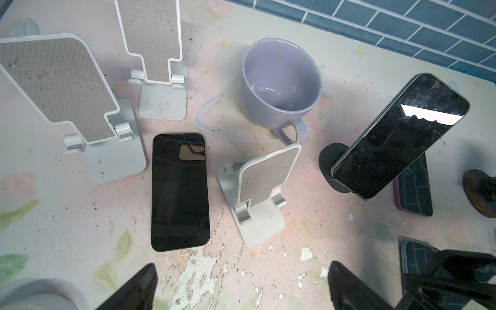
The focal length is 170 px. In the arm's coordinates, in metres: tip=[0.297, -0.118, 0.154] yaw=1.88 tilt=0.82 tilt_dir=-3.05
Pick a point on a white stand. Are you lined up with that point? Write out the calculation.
White stand: pixel (265, 177)
Going straight down, the gripper lands at: (214, 248)
Gap right in the picture ≈ 0.039 m
Gap up in the picture ≈ 0.066 m
Picture right, in the arm's axes = (cos(yaw), sin(yaw)) = (cos(1.88), sin(1.88)) = (-0.304, 0.953)
Picture up, in the arm's axes = (-sin(yaw), cos(yaw)) = (-0.953, -0.304)
Move = gap right * picture right + gap up * picture up = 0.039 * (-0.304, 0.953) + 0.066 * (-0.953, -0.304) = (-0.075, 0.017) m
New position = tip + move = (0.297, -0.118) + (-0.075, 0.017) = (0.222, -0.101) m
Distance to move = sqrt((-0.075)^2 + 0.017^2) = 0.077 m
Lined up (within 0.02 m)? 0.077 >= 0.02, so no
